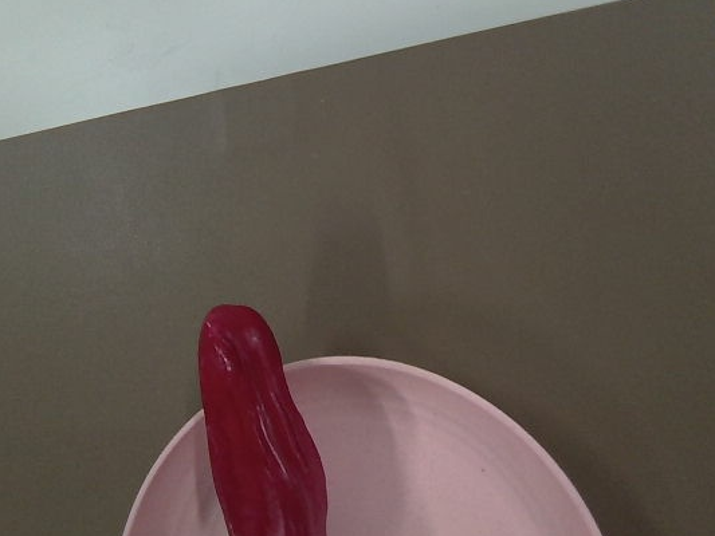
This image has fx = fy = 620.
dist the surface at <558, 194> to the surface at <467, 213> ... 0.04 m
the surface at <467, 213> distance from viewpoint ... 0.28 m
the surface at <26, 114> depth value ... 0.48 m
